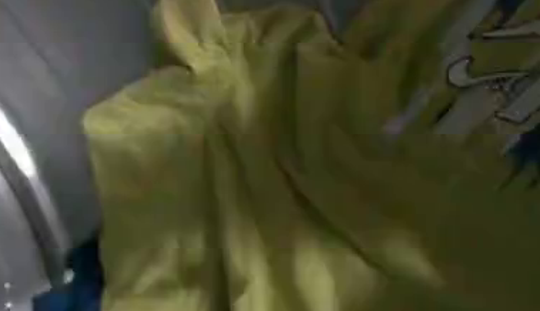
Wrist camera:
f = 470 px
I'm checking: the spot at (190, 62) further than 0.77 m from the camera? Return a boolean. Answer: False
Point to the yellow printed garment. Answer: (284, 199)
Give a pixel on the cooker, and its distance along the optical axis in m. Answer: Not in this picture
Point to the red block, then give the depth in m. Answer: Red block not found
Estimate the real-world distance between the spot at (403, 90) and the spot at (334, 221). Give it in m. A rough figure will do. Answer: 0.12 m
